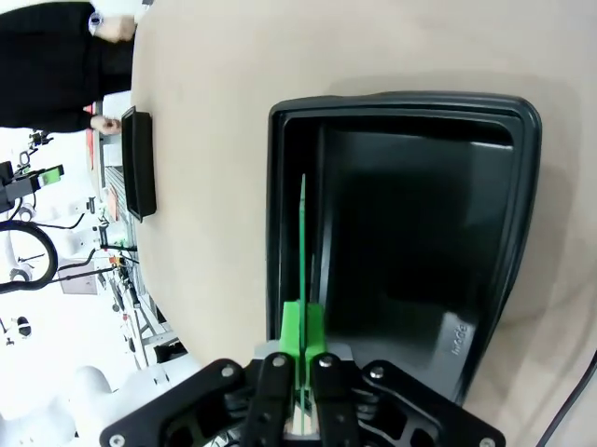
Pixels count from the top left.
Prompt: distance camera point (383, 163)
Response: Its depth is about 162 millimetres.

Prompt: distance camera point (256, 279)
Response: Its depth is about 284 millimetres.

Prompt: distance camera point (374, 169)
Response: Its depth is about 167 millimetres.

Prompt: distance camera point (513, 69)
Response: Its depth is about 101 millimetres.

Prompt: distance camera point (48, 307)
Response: Its depth is about 2351 millimetres.

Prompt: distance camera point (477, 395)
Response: Its depth is about 134 millimetres.

